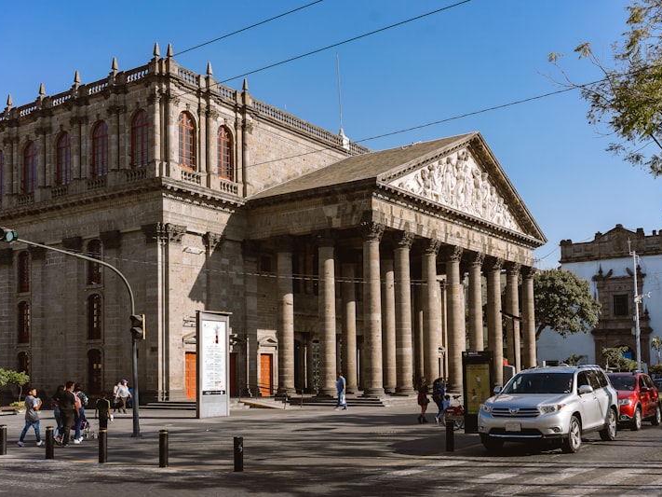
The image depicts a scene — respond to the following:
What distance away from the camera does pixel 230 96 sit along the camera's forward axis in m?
44.4

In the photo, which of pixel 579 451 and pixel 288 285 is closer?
pixel 579 451

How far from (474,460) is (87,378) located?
29397mm

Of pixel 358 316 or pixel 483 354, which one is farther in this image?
pixel 358 316

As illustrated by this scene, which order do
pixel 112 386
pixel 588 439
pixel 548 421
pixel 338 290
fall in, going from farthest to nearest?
pixel 338 290
pixel 112 386
pixel 588 439
pixel 548 421

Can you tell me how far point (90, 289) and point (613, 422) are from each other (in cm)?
2941

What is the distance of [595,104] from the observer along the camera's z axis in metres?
23.7

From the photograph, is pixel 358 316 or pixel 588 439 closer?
pixel 588 439

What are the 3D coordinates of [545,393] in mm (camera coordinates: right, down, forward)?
(4866, 3279, 18490)

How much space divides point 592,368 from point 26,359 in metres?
34.2

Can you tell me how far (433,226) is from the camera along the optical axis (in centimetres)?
4431

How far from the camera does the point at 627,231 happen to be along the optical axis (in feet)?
257

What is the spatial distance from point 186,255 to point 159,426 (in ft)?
43.6

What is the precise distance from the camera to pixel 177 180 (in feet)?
130

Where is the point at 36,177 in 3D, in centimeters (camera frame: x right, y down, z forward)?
(-1622, -390, 4541)

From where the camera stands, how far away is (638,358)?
63.1 metres

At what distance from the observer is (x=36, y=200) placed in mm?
44809

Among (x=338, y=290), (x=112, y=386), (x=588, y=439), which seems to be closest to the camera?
(x=588, y=439)

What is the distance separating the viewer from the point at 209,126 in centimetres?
4238

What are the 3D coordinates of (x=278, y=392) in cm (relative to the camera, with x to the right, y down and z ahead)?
(-261, 718, 4099)

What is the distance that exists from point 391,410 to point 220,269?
40.0ft

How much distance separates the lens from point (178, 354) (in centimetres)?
3930

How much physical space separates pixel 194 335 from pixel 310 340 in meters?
9.38
